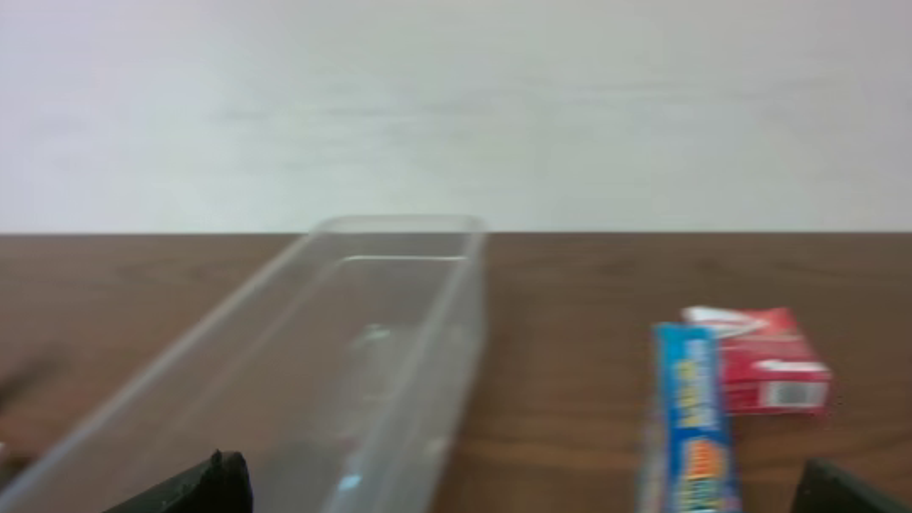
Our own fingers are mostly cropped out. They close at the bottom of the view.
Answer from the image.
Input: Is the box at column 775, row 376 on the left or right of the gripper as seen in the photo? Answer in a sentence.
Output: Relative to the end effector, the box at column 775, row 376 falls on the right.
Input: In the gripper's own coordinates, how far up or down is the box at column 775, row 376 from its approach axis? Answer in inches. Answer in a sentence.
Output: The gripper's vertical error to the box at column 775, row 376, expressed in its own frame, is 4.3 inches down.
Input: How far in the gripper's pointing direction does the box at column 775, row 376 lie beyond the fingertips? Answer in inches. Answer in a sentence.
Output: The approach depth from the fingertips to the box at column 775, row 376 is about 8.4 inches.
